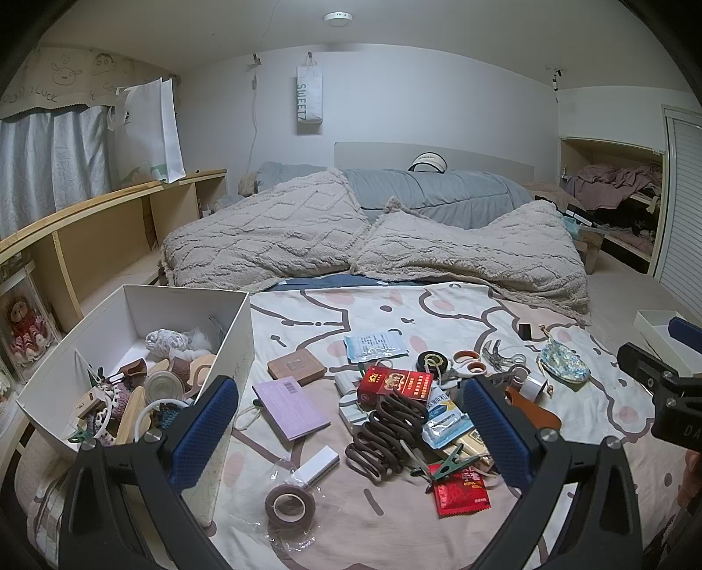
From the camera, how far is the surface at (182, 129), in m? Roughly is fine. 1.01 metres.
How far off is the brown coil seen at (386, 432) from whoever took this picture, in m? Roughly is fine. 0.26 metres.
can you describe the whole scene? a pile of small things, including packets, tape, scissors and a dark coiled cord, lies on a light patterned cover, with a white box of odds and ends on the left. behind it are rumpled quilted blankets and grey-blue bedding against a white wall. dark gripper arms with blue pads reach in from the bottom, and there are shelves on both sides of the room.
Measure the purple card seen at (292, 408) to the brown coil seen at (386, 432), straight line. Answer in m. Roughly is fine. 0.12 metres.
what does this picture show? a bedroom with lots of small household items spread out on a patterned bed cover, seen from between robot grippers.
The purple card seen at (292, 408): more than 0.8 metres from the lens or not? Nope.
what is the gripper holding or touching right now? nothing that i can see
